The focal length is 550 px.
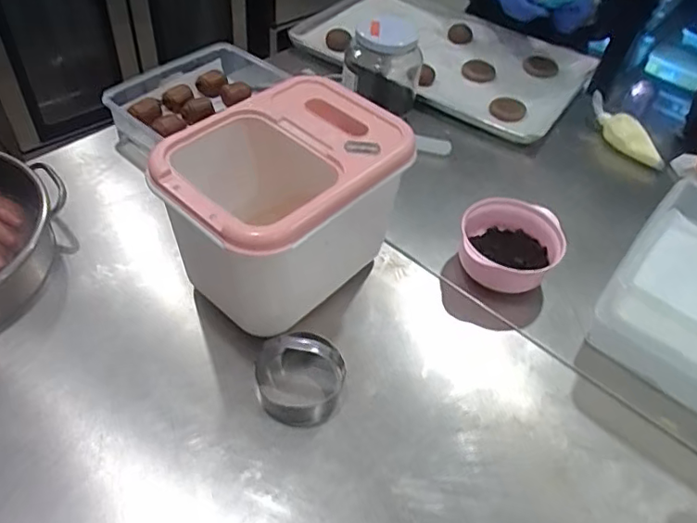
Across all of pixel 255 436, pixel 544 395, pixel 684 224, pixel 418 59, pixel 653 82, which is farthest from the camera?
pixel 653 82

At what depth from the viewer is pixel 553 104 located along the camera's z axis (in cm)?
110.7

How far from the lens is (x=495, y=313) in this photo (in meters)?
0.775

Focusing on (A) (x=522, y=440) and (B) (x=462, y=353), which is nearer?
(A) (x=522, y=440)

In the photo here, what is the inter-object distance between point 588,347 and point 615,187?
0.314 meters

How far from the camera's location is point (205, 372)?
0.671 meters

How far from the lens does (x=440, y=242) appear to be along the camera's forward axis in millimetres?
842

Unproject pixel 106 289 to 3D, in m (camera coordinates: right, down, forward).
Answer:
(-0.326, 0.038, 0.741)

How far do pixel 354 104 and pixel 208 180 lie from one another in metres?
0.209

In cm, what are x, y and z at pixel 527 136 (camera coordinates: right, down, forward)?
(33.5, -23.3, 103.0)

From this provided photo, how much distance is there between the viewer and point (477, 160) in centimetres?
97.4

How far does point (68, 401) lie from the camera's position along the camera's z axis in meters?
0.635

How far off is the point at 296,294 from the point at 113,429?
253mm

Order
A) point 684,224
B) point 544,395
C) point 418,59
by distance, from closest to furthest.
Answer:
point 544,395
point 684,224
point 418,59

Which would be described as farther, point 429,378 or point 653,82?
point 653,82

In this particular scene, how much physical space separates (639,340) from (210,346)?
0.539 metres

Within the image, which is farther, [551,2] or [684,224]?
[551,2]

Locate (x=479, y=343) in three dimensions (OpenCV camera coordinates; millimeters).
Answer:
(176, 110, 738)

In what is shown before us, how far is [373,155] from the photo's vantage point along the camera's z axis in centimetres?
63.5

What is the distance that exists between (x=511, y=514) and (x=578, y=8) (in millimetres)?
1023

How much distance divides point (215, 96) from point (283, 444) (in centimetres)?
65.8

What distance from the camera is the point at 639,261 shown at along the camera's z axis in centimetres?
74.0

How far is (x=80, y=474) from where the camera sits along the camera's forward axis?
0.580 metres
